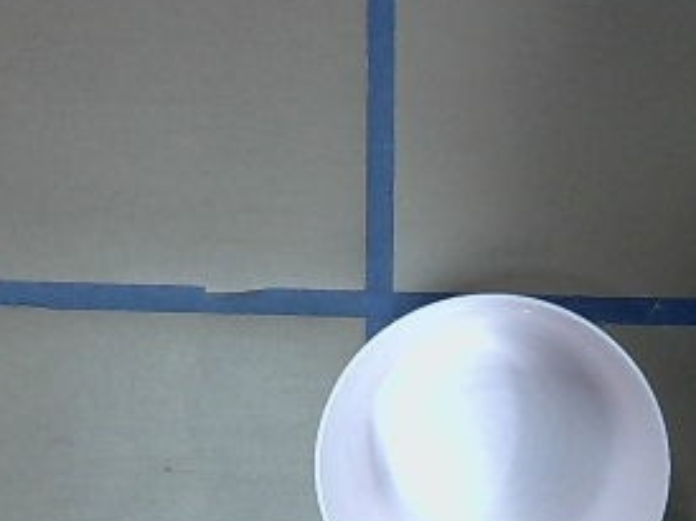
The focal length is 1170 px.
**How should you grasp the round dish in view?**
Pinch it gently by its rim and keep it level as you lift.

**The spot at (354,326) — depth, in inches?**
17.1 inches

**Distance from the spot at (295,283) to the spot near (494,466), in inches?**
3.9 inches

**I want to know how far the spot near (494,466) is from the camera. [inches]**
16.8 inches

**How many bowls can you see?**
There is one bowl, partly cut off by the bottom edge of the view.

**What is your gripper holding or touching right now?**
No gripper fingers are visible in this view, so I can't see it holding or touching anything.

